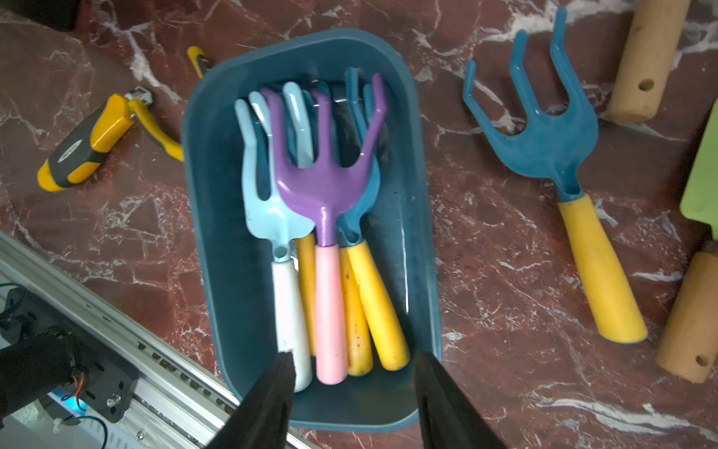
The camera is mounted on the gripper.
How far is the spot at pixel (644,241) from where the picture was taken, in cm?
Maybe 18.9 centimetres.
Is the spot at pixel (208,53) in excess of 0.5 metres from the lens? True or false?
false
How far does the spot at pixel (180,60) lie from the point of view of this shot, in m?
0.247 metres or so.
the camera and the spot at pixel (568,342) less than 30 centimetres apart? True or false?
true
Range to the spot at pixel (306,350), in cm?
20.2 centimetres or so.
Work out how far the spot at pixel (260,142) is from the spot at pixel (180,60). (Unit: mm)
About 140 millimetres, straight-line.
